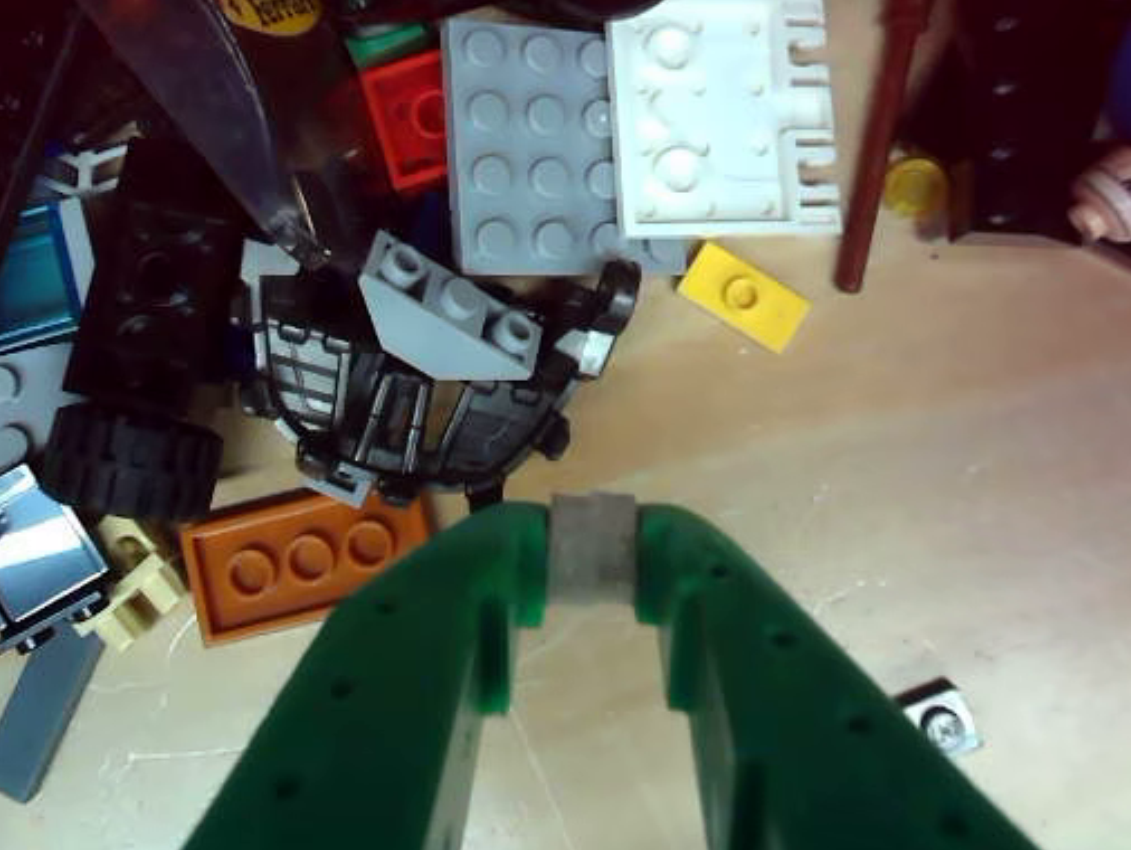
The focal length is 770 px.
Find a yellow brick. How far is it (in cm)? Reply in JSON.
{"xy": [727, 285], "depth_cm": 15.3}
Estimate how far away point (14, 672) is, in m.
0.16
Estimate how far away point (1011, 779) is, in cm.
14.2
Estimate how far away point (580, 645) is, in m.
0.15
